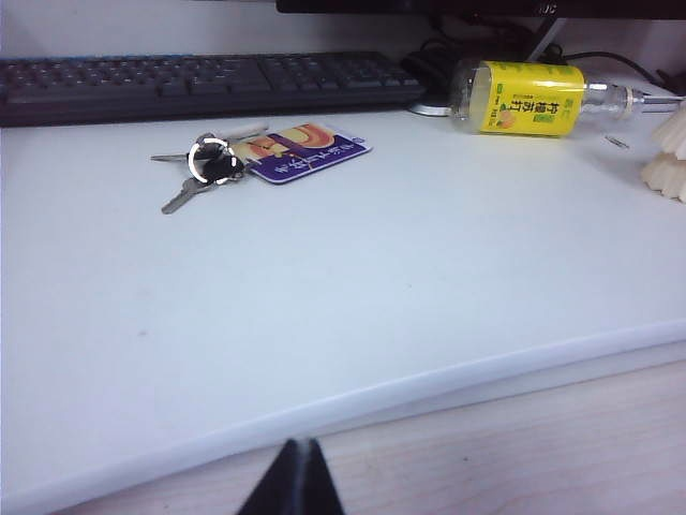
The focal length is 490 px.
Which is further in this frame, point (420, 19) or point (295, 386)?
point (420, 19)

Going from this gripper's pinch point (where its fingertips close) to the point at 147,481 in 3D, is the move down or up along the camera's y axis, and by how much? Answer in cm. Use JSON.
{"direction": "down", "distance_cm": 4.7}

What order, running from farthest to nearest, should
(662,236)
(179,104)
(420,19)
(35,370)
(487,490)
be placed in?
1. (420,19)
2. (179,104)
3. (662,236)
4. (487,490)
5. (35,370)

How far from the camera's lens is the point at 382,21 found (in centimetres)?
55.4

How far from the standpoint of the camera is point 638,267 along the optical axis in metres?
0.301

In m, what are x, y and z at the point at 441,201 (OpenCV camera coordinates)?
(0.064, -0.042, 0.350)

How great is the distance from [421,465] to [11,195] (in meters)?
0.297

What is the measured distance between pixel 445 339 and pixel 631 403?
0.138 m

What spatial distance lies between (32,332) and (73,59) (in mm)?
349

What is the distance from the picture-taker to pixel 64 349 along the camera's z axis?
0.710ft

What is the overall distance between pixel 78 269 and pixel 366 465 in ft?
0.594

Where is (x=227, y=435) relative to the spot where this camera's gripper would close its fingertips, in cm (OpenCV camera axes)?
(-4.0, 3.2, 9.8)

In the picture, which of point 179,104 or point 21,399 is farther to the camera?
point 179,104

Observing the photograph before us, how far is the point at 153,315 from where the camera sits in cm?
23.7

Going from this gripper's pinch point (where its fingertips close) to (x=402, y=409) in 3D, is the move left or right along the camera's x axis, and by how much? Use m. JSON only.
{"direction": "right", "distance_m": 0.035}

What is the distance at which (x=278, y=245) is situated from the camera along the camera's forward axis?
0.956 feet

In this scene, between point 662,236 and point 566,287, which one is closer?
point 566,287

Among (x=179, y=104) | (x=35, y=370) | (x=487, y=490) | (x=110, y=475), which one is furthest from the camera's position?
(x=179, y=104)

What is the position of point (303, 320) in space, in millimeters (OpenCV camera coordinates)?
(-24, 31, 242)

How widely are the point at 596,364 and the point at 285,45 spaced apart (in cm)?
45.0

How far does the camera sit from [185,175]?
34.9 centimetres

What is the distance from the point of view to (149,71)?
44.5 cm

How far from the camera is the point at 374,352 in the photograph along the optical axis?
22.9 centimetres

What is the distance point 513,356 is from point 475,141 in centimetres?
25.9

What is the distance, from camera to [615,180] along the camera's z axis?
0.397 m

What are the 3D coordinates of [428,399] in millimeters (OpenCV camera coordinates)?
(39, 72, 250)

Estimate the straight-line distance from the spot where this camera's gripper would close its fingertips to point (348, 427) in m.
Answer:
0.163
